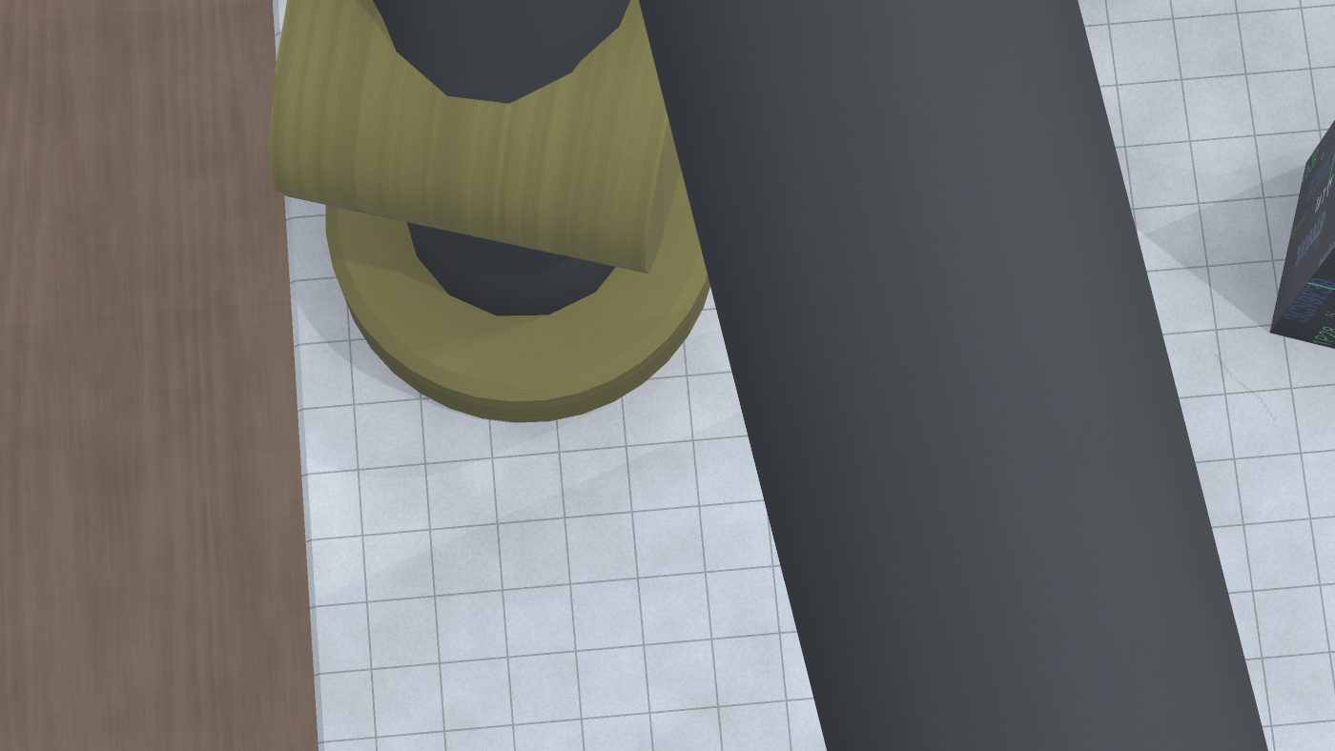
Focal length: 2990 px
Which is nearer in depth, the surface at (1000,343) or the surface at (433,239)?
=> the surface at (1000,343)
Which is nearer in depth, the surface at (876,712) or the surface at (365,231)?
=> the surface at (876,712)
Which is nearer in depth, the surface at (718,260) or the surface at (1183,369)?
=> the surface at (718,260)
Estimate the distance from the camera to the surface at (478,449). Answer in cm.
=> about 89.0 centimetres
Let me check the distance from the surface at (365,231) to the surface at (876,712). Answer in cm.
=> about 44.5 centimetres
